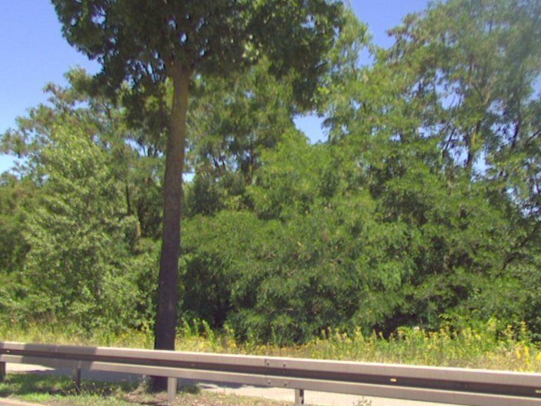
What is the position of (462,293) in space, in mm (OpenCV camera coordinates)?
(6073, 2766, 21924)

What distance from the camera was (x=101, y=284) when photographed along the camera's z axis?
25.4 metres

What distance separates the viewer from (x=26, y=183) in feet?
108

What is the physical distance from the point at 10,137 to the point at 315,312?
15208 millimetres

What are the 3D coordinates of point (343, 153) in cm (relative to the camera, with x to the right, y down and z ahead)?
(239, -155, 2340)

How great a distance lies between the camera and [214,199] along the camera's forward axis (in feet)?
92.2

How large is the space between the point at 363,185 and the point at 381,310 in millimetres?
5025

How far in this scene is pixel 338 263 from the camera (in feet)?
62.4

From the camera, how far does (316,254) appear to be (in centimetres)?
1867

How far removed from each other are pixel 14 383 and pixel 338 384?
6697mm

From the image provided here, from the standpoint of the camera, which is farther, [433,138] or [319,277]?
[433,138]

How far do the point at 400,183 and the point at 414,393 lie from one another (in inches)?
573

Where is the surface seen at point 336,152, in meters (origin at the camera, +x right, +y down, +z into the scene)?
(1.92, -1.40, 20.84)

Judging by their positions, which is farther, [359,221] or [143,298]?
[143,298]

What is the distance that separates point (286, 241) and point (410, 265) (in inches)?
160

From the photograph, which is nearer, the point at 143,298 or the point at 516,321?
the point at 516,321

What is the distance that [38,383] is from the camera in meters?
11.4

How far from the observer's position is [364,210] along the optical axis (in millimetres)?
19783

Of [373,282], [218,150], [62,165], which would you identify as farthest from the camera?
[218,150]

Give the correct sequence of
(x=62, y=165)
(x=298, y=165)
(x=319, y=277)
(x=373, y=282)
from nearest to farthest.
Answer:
(x=319, y=277), (x=373, y=282), (x=298, y=165), (x=62, y=165)

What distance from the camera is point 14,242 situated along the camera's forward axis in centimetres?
3529

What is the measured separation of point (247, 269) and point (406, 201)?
5802 mm

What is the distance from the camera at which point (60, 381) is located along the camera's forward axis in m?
11.4
